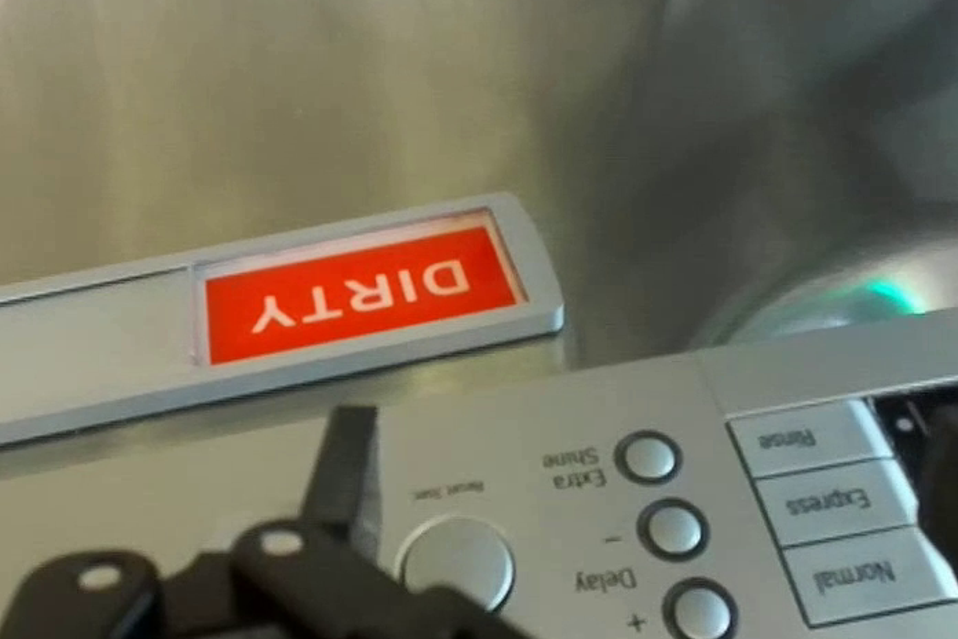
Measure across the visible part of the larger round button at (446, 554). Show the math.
Actual size ≈ 2.1 cm
Endpoints: (409, 544), (514, 573)
Apparent size = √((514 − 409)² + (573 − 544)²) = 109 px
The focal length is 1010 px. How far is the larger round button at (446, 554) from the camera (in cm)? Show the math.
Depth = focal length × actual size ÷ apparent size = 1010 × 2.1 ÷ 109 = 19.5 cm
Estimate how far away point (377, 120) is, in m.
0.316
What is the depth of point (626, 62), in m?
0.331
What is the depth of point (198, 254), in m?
0.262
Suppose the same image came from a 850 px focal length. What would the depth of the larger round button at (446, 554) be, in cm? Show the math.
Depth = focal length × actual size ÷ apparent size = 850 × 2.1 ÷ 109 = 16.4 cm
